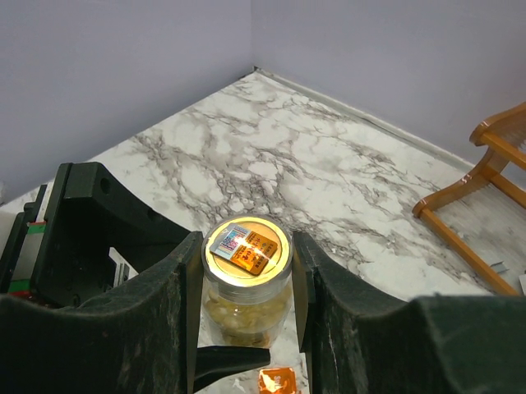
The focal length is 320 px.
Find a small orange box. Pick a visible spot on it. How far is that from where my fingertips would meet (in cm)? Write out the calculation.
Where the fingertips would meet: at (249, 238), depth ≈ 14.9 cm
Small orange box: at (276, 381), depth ≈ 34.7 cm
Ahead = object depth - fingertip depth = 34.7 - 14.9 = 19.8 cm
Right of the fingertips ≈ 2.0 cm
Down from the fingertips ≈ 17.9 cm
Total distance = sqrt(ahead^2 + right^2 + down^2) = sqrt(19.8^2 + 2.0^2 + 17.9^2) = 26.8 cm
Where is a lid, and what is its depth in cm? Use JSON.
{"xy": [240, 286], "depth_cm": 12.6}
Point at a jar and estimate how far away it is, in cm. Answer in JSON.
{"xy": [247, 303], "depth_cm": 13.3}
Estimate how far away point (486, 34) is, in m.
0.487
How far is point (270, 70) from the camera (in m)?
0.842
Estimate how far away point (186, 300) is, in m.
0.107
